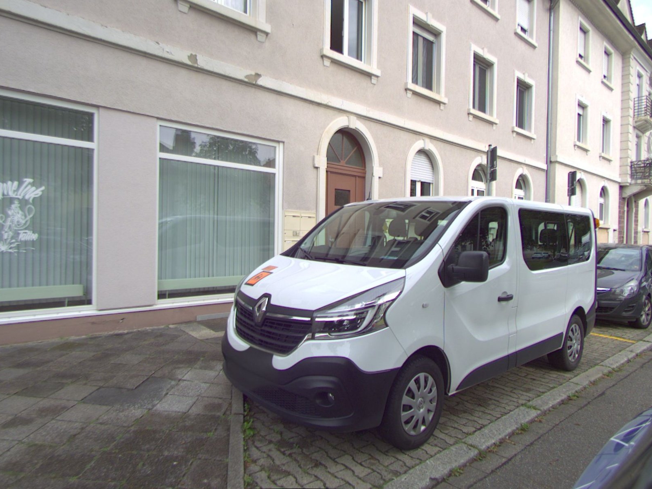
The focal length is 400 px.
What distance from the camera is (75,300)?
204 inches

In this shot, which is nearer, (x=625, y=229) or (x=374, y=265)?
(x=374, y=265)

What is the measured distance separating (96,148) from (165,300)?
2.25 meters

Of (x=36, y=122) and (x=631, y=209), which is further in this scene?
(x=631, y=209)

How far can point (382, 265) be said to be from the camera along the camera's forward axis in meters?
3.06

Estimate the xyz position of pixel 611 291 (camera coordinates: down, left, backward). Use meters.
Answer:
(0.80, -5.05, -7.56)

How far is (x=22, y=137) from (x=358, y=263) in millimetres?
4676

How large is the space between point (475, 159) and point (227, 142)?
297 inches

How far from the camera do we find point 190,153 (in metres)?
6.42

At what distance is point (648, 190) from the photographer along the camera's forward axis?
21.8 meters

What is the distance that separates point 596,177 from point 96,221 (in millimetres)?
19188

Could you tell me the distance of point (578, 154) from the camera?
638 inches

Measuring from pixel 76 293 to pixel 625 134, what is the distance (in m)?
23.6

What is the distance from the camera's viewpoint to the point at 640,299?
24.7 ft

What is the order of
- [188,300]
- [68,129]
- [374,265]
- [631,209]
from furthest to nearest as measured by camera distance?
[631,209], [188,300], [68,129], [374,265]

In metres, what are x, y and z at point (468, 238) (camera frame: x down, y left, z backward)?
(-0.06, -1.34, -3.93)

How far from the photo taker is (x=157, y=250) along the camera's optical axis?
236 inches

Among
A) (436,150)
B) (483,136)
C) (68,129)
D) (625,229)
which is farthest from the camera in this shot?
(625,229)

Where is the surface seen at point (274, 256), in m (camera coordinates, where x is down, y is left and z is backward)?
(0.12, 0.52, -3.98)

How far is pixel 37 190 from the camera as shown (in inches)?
187

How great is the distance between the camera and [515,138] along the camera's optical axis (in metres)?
13.3

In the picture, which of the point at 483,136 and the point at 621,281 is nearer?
the point at 621,281

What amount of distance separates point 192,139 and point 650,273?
8.82m
